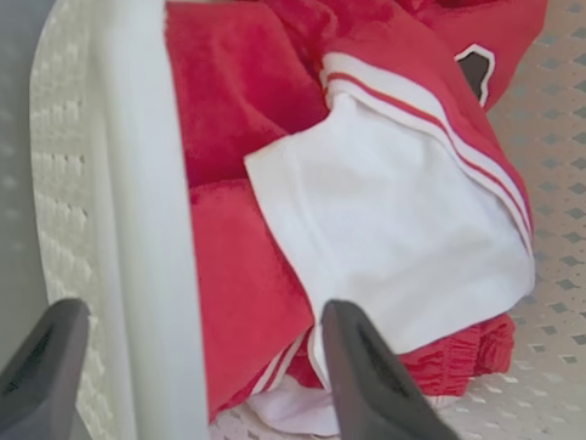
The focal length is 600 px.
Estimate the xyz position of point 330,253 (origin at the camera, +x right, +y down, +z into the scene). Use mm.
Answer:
(12, 11, 196)

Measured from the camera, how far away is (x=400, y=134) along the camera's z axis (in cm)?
20.0

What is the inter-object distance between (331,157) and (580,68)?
0.15m

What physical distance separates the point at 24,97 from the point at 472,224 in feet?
0.56

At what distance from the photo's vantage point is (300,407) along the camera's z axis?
0.23 metres

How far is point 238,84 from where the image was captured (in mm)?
187

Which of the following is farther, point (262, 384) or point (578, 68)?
point (578, 68)

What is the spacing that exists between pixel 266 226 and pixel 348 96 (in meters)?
0.05

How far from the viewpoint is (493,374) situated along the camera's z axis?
0.27 m

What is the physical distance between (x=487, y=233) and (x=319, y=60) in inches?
3.40

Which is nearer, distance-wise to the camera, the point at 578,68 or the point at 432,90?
the point at 432,90

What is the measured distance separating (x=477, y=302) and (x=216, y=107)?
12.4cm

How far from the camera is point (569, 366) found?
0.882 ft

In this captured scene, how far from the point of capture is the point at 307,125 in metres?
0.20

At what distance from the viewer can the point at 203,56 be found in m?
0.18

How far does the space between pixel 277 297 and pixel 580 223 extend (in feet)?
0.54

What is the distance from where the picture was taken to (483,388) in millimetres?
269

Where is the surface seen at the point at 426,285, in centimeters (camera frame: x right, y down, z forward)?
(4.7, 2.4, 22.3)

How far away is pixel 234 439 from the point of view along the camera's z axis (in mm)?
223

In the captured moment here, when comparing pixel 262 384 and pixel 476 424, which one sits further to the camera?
pixel 476 424

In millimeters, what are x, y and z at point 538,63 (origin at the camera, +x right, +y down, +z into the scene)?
(104, -66, 285)
